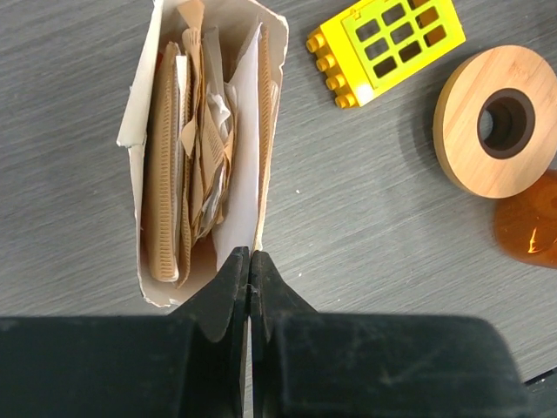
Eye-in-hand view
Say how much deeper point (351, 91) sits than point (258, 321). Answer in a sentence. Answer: Depth difference is 20.2 centimetres.
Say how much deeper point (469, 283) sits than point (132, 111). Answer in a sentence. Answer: Depth difference is 22.0 centimetres.
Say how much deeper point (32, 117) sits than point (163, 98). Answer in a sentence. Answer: Depth difference is 10.1 centimetres.
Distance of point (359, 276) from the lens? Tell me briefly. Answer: Close to 34.5 centimetres.
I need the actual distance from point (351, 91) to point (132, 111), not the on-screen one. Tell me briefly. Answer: Just about 17.6 centimetres.
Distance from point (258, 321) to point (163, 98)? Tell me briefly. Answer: Around 11.7 centimetres, point to point.
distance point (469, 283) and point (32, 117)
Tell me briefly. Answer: Just about 40.4 centimetres.
